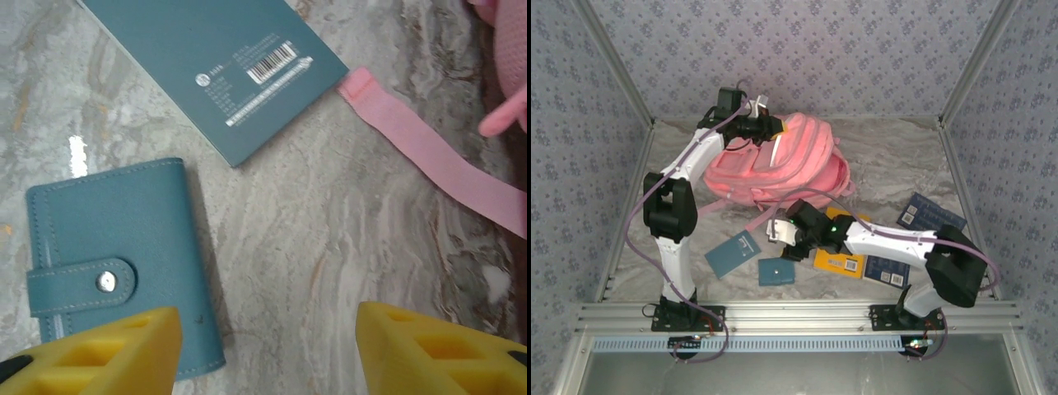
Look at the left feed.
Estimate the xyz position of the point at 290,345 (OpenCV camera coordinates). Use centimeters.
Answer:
(1.4, 7.9, 17.0)

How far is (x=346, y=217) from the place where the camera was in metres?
0.19

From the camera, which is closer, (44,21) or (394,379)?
(394,379)

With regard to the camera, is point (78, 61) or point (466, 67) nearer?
point (78, 61)

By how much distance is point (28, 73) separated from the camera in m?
0.18

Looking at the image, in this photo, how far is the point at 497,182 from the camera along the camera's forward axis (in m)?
0.19

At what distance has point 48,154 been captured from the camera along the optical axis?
170 mm

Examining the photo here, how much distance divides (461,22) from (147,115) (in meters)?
0.22

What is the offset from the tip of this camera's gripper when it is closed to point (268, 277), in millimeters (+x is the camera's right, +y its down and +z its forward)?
(1, 8, 82)

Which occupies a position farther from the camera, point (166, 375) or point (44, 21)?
point (44, 21)

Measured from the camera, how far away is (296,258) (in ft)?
0.59

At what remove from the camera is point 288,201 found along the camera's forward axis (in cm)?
18.4

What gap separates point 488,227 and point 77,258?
0.763 ft

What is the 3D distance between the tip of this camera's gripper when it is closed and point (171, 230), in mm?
82

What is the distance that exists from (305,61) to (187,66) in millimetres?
67

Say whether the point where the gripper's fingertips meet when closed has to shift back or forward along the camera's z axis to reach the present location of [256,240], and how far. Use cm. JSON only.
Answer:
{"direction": "forward", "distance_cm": 8.5}

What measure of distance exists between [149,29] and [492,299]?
25.4 centimetres

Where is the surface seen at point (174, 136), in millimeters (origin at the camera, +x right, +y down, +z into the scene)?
(-51, -35, 182)

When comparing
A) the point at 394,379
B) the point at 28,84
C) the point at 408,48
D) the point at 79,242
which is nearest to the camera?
the point at 394,379

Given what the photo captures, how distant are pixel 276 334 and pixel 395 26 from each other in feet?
0.69

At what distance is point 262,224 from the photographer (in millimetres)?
180

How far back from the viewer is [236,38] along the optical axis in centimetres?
18.2

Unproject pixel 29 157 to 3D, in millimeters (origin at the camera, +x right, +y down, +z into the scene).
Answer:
(-124, -21, 168)

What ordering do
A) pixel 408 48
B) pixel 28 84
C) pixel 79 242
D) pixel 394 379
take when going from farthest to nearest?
1. pixel 408 48
2. pixel 28 84
3. pixel 79 242
4. pixel 394 379

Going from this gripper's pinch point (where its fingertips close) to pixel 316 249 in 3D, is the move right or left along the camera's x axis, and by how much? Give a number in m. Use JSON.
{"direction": "right", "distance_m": 0.028}

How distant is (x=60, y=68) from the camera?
179 millimetres
